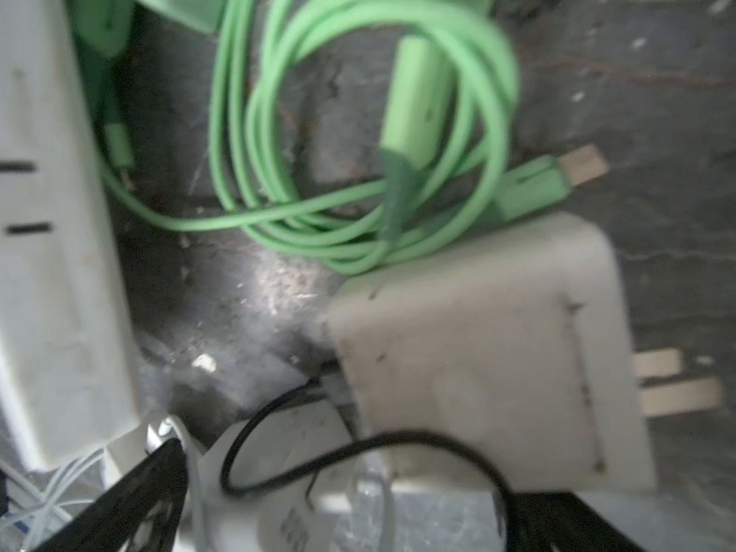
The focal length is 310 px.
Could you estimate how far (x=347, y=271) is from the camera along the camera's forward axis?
91 millimetres

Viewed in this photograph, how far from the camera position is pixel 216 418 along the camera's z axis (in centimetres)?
13.5

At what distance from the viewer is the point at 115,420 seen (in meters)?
0.098

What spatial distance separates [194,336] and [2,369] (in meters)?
0.056

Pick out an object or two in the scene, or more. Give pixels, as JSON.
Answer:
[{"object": "coiled green cable", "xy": [349, 144]}, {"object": "white plug", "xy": [483, 364]}]

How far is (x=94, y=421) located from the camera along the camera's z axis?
0.094 m

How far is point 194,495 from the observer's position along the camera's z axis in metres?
0.085

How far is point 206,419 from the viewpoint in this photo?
5.39 inches

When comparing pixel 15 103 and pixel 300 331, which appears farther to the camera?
pixel 300 331

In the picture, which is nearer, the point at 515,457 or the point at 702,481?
the point at 515,457

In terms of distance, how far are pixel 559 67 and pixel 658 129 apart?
0.025 m

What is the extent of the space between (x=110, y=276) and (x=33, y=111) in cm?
4.4

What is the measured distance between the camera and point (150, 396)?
14.2cm

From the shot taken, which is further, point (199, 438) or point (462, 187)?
point (199, 438)

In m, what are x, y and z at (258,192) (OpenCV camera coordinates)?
(-0.037, -0.026, 0.100)

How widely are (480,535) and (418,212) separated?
0.115 meters

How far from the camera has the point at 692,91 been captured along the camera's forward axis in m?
0.071

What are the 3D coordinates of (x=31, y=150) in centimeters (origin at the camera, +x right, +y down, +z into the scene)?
(-8.4, -3.0, 7.0)
